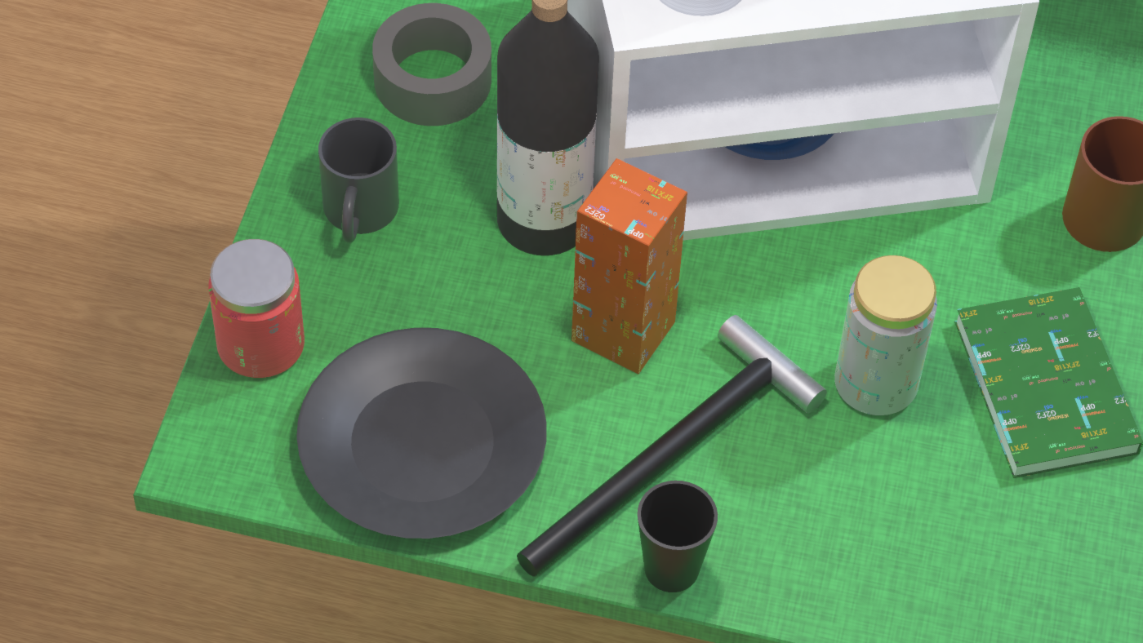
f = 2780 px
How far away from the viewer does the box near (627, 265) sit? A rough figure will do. roughly 8 feet
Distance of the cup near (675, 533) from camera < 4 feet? no
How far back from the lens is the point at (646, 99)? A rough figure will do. roughly 8 feet
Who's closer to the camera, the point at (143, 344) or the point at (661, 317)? the point at (661, 317)
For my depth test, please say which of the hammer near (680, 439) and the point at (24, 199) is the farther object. the point at (24, 199)
